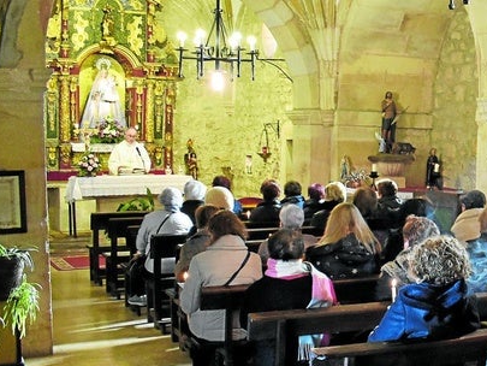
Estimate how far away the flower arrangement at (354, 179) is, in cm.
1191.4
